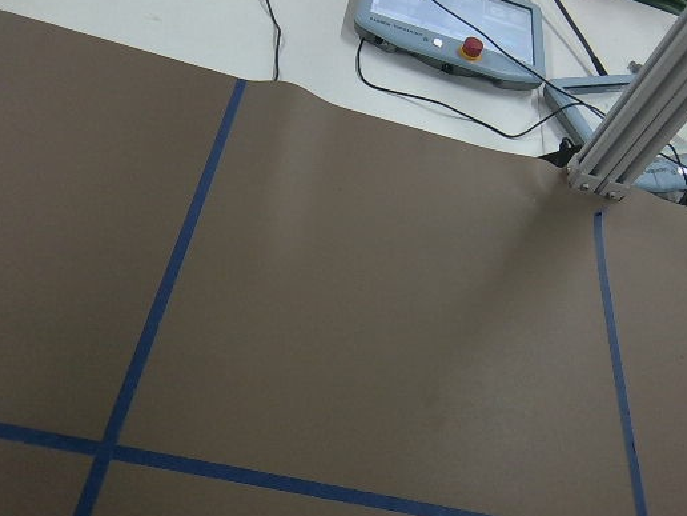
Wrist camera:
- How far is point column 60, row 463 from where the picture was taken?
- Roughly 398 millimetres.
- How far is point column 571, row 506 from where the picture was taken?
- Roughly 455 millimetres.
- How far is point column 286, row 343 from where the picture was taken?
- Roughly 483 millimetres.
- How far is point column 578, row 12 from where the picture was taken?
- Roughly 1129 millimetres.
